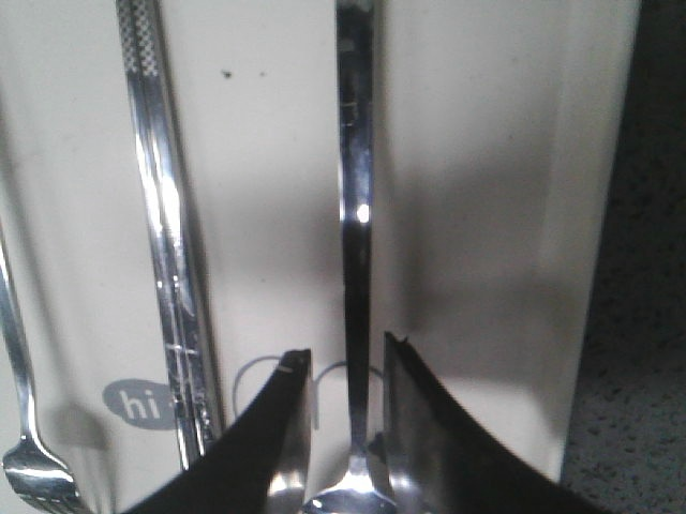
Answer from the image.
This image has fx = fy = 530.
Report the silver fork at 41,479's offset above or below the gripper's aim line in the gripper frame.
Down 4.9 cm

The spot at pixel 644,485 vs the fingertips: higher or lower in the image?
Lower

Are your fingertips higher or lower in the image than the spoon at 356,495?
Higher

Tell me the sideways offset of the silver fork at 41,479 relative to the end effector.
Left 9.1 cm

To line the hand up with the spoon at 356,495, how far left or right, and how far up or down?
Right 0.2 cm and down 4.9 cm

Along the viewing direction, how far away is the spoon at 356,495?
15.1 cm

